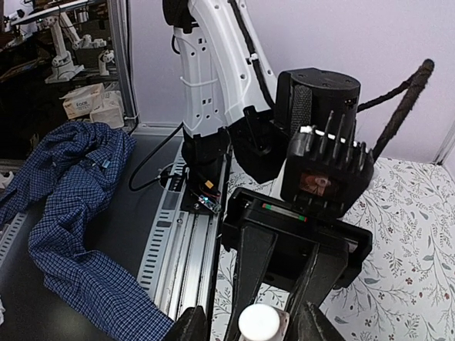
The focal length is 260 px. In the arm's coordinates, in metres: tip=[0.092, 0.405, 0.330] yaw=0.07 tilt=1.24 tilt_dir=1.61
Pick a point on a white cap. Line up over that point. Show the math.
White cap: pixel (259, 322)
Going straight down, the gripper lands at: (251, 317)
Gap right in the image ≈ 0.003 m
Gap up in the image ≈ -0.003 m
Image right, in the arm's axes = (cos(yaw), sin(yaw)) = (cos(0.07), sin(0.07)) = (0.998, 0.070)
Image up, in the arm's axes = (-sin(yaw), cos(yaw)) = (-0.070, 0.998)
Move = gap right × image right + gap up × image up = 0.003 × (0.998, 0.070) + (-0.003) × (-0.070, 0.998) = (0.003, -0.003) m
Goal = tip + move = (0.092, 0.405) + (0.003, -0.003) = (0.095, 0.402) m
Distance to move = √(0.003² + (-0.003)²) = 0.004 m
Lined up before the move (within 0.02 m)? 0.004 < 0.02, so yes
